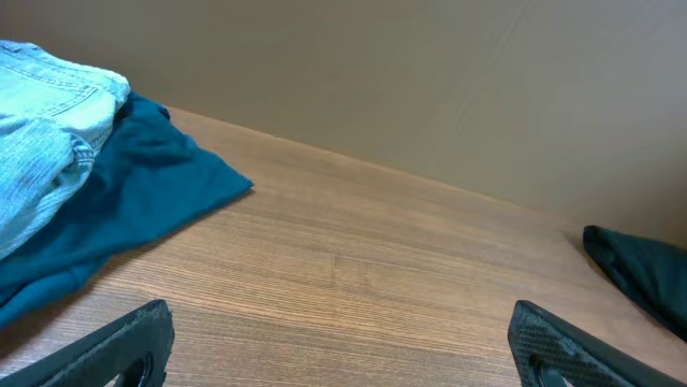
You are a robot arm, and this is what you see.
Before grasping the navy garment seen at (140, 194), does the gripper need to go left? yes
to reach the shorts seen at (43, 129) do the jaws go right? no
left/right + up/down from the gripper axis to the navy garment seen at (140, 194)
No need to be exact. left by 20 cm, down by 8 cm
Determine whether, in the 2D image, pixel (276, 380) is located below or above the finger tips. below
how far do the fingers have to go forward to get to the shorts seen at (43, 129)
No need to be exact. approximately 21 cm
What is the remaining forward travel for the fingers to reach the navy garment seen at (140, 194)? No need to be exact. approximately 24 cm
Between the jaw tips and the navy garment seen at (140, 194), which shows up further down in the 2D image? the jaw tips
